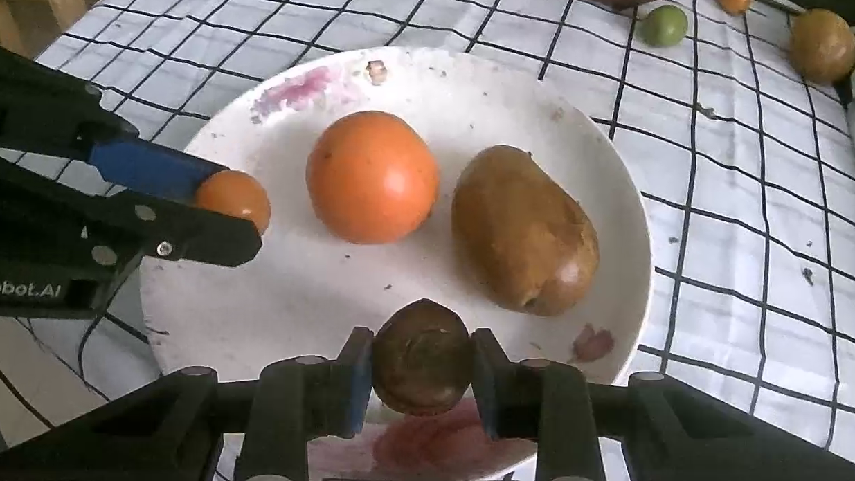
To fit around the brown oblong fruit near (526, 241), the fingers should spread 4.6 centimetres.
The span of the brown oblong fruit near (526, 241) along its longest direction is 6.6 centimetres.
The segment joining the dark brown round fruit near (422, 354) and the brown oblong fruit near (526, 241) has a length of 6.5 centimetres.
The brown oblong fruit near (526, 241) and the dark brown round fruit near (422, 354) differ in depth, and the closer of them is the dark brown round fruit.
